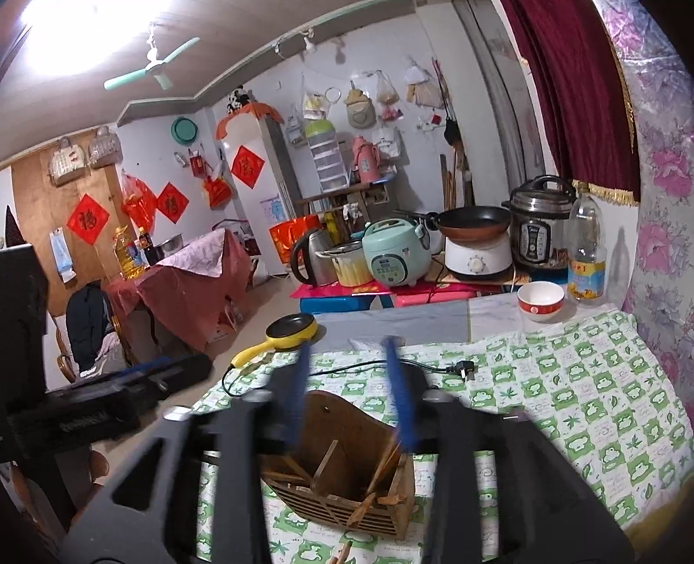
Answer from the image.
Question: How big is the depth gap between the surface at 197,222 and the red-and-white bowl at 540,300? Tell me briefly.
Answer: Around 2.04 m, I think.

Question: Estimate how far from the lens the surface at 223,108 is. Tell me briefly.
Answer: That's 2.36 m.

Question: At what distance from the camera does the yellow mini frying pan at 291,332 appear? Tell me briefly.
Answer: Roughly 0.71 m.

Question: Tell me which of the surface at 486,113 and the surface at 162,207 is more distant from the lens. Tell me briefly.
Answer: The surface at 162,207.

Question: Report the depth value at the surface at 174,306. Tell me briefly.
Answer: 1.35 m from the camera.

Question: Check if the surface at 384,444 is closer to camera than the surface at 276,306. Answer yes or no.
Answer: yes

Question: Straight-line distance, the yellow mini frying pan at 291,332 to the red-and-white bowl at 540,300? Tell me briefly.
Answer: About 0.63 m, straight-line.

